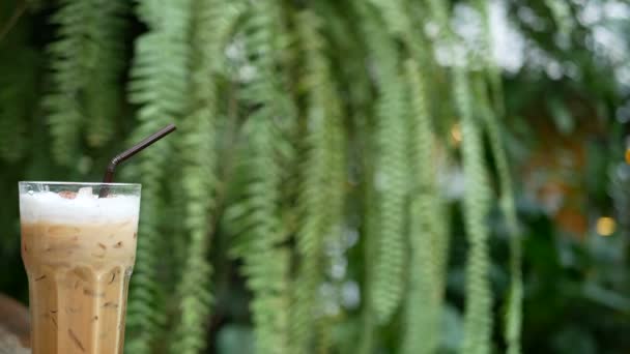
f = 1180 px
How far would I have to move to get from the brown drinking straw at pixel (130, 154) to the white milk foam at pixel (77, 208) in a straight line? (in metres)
0.052 m.
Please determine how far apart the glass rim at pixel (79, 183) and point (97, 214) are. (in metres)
0.026 m.
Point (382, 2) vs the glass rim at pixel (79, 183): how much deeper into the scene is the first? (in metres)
0.218 m.
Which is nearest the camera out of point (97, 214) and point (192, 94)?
Point (97, 214).
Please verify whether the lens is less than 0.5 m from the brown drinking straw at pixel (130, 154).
No.
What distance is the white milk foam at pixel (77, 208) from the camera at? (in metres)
0.812 m.
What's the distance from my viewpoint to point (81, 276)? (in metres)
0.825 m.
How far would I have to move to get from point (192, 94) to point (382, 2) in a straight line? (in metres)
0.188 m.
